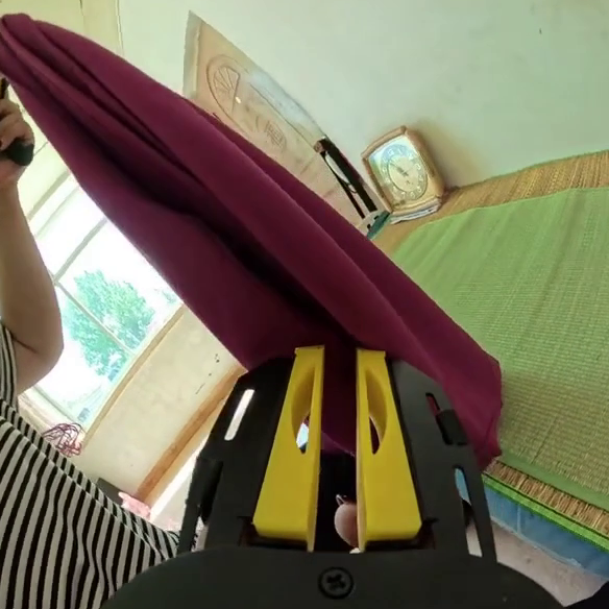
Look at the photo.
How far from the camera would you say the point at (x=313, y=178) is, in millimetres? 1883 mm
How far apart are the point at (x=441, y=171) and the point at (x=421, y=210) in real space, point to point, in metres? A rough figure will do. 0.18 m
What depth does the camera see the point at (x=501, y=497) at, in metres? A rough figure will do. 0.24 m
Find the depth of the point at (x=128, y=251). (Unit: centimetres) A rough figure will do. 294 cm
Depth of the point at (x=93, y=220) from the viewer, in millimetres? 2873 mm
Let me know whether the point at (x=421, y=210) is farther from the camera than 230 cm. nope
